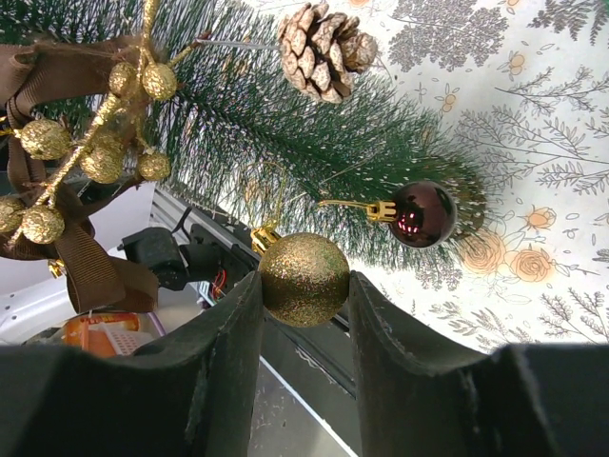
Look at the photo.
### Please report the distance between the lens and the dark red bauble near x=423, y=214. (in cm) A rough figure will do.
20 cm

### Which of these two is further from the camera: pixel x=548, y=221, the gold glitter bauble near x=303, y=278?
pixel x=548, y=221

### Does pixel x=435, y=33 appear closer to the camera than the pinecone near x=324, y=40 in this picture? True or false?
false

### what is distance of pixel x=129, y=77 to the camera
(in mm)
136 mm

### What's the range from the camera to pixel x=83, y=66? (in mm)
135 mm

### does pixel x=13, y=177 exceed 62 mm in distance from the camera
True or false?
true

